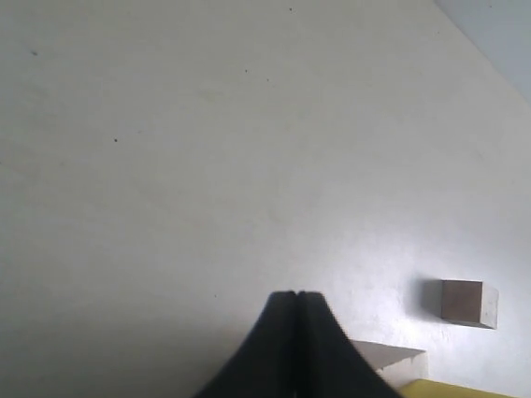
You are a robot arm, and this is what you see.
The span of the small cube at column 468, row 304 from edge to edge is 5.4 centimeters.
